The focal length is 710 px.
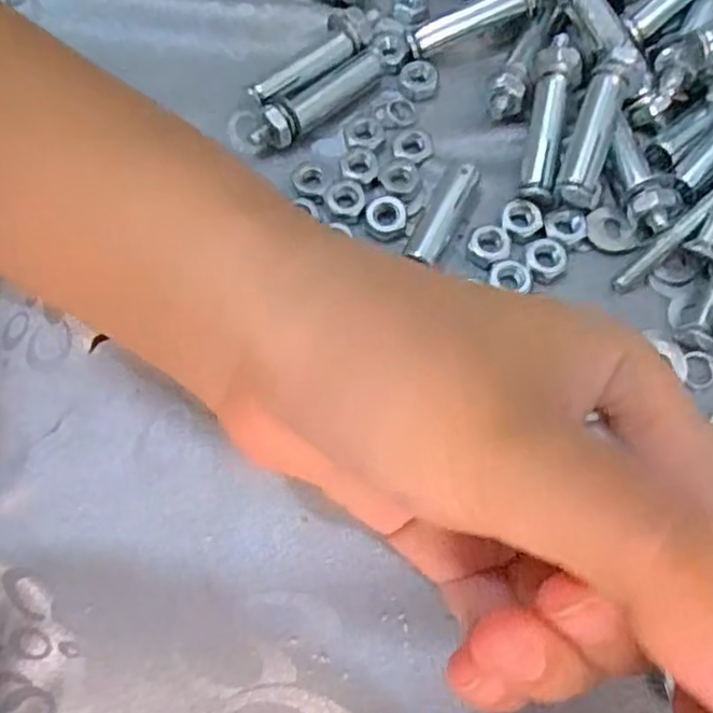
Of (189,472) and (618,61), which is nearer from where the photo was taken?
(189,472)

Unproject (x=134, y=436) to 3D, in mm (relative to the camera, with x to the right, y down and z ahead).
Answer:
(-65, 24, 207)

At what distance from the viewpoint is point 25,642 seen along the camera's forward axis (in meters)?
0.186

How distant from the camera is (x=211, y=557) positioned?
7.53 inches

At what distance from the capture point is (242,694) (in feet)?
0.593

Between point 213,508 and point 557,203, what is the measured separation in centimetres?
14.5

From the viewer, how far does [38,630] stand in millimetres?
185

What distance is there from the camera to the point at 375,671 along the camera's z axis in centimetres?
18.3

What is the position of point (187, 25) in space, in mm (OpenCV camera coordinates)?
(-62, -121, 261)

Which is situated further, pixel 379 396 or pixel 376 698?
pixel 376 698

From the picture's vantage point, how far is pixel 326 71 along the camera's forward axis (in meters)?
0.246

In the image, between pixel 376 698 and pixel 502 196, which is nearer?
pixel 376 698

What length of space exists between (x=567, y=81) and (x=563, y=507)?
0.585ft

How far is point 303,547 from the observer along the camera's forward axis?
19.4 cm

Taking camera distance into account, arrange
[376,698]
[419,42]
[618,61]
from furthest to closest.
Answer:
1. [419,42]
2. [618,61]
3. [376,698]

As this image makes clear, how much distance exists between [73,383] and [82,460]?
0.024 m

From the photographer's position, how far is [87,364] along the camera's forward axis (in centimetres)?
21.4

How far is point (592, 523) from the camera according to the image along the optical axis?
0.102 meters

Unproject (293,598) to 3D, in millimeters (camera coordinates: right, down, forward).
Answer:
(-17, 64, 188)

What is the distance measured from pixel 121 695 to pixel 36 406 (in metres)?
0.087

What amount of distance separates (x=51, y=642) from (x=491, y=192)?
0.187m

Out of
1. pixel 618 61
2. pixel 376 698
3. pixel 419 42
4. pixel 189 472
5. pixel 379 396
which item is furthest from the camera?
pixel 419 42
